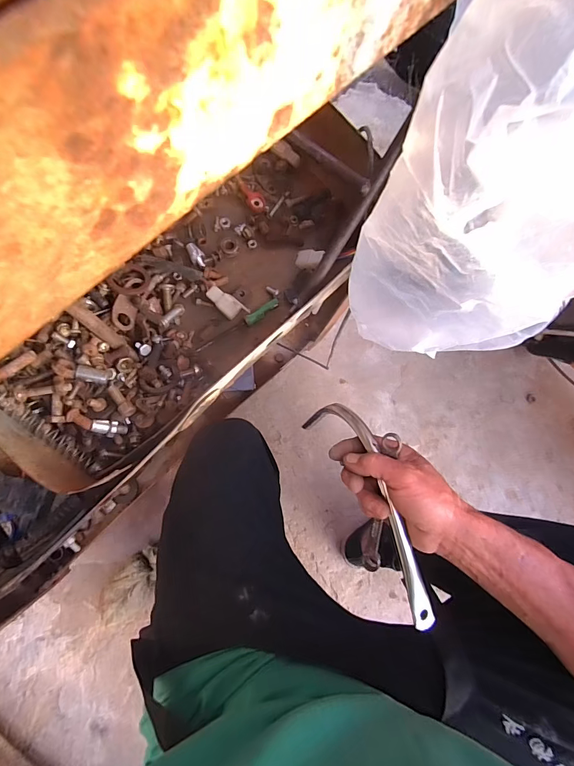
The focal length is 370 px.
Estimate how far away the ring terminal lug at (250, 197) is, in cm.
34.3
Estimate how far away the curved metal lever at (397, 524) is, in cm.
39.3
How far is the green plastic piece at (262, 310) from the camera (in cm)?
33.0
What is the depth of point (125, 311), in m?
0.308
